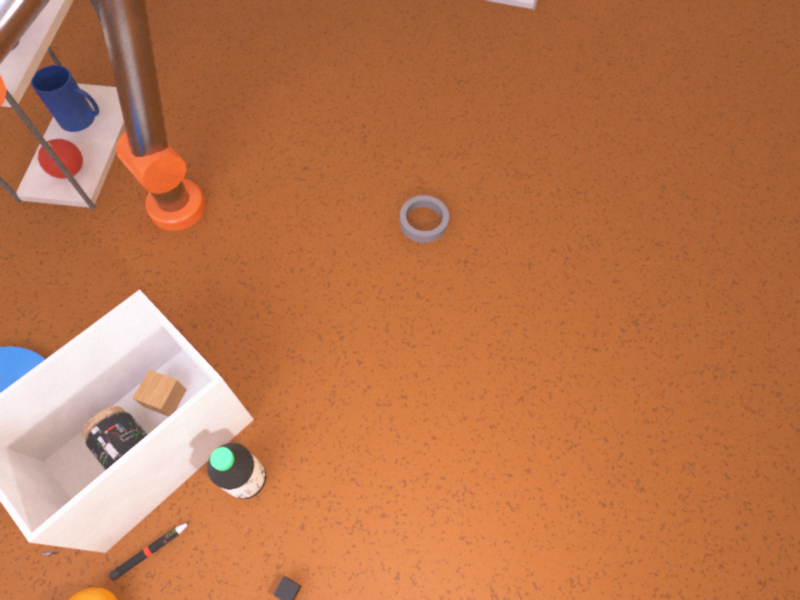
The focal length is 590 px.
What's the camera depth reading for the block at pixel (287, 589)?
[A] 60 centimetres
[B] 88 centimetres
B
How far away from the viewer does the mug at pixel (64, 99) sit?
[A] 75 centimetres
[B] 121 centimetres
B
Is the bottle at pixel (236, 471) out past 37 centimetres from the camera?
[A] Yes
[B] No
A
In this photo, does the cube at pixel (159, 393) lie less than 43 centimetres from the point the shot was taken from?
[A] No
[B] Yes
A
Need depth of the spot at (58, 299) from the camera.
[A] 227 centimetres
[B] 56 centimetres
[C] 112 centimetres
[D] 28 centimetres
C
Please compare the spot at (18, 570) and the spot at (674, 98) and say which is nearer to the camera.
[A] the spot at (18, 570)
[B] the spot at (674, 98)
A
